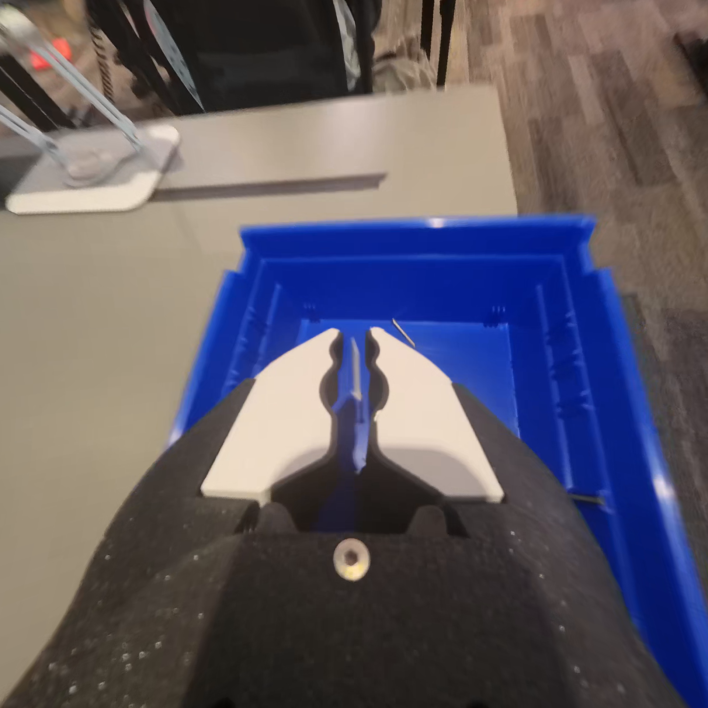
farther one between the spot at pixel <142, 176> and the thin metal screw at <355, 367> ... The spot at pixel <142, 176>.
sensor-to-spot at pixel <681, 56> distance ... 147.0 centimetres.
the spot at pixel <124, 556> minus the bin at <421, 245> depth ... -14.0 centimetres.
